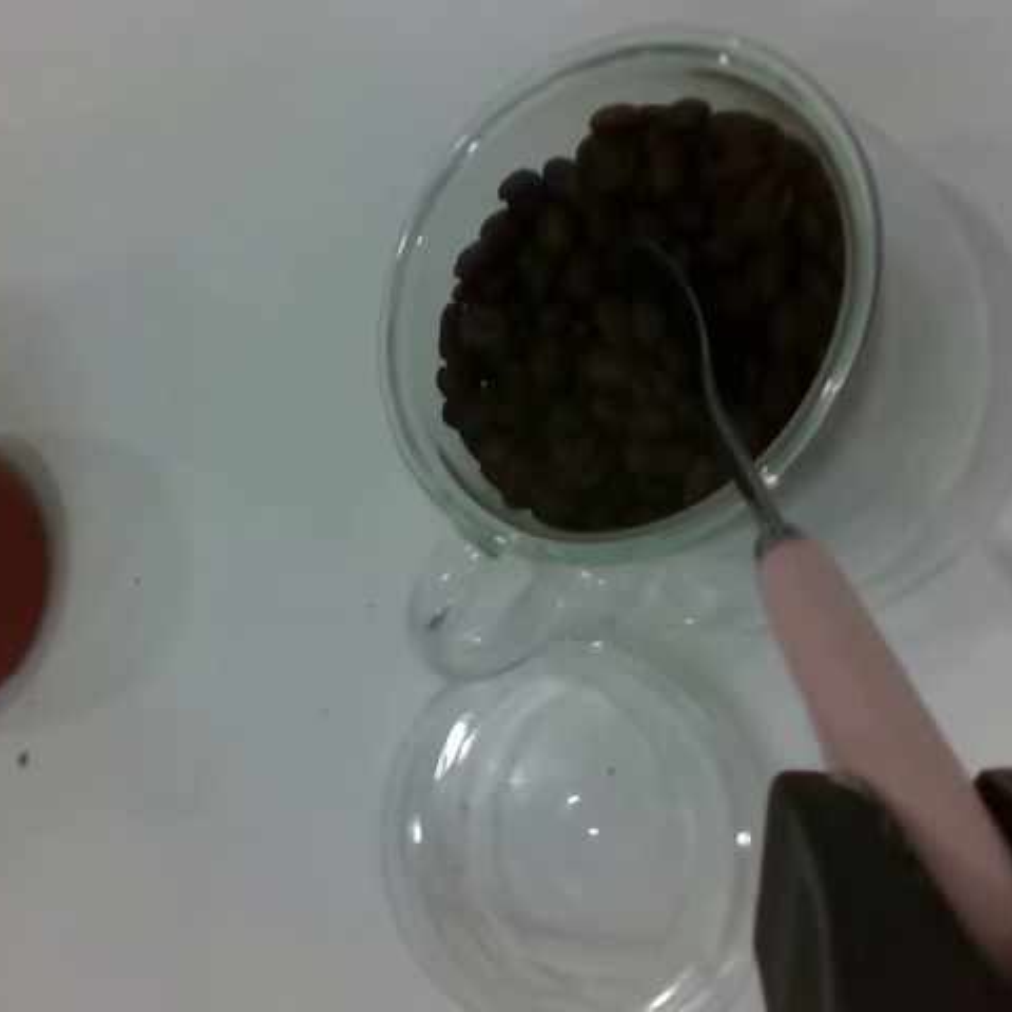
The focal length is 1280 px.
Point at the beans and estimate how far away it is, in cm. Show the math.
Position in the image: (582, 359)
Opposite edges: (520, 509), (763, 114)
Apparent size = √((763 - 520)² + (509 - 114)²) = 464 px
True size ≈ 7.4 cm
Distance from the camera = focal length × true size / apparent size = 1280 × 7.4 / 464 = 20.4 cm
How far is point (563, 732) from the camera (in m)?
0.286
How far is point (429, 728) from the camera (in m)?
0.306
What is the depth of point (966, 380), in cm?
25.0
